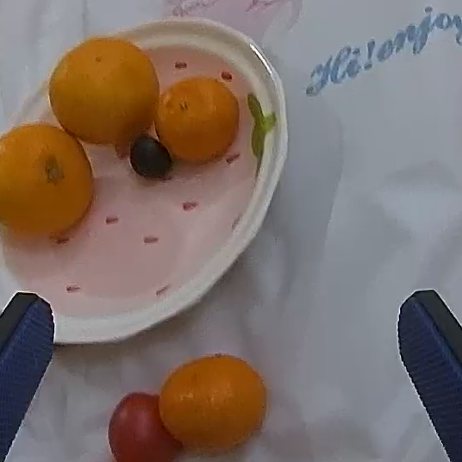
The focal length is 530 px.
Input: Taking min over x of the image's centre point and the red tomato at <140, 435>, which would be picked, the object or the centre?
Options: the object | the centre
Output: the object
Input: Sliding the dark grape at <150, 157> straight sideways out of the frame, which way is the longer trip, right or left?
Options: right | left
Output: right
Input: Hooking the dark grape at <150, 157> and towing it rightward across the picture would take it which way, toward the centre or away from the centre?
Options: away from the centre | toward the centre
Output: toward the centre
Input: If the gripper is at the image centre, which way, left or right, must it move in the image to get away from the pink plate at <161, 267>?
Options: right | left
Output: right
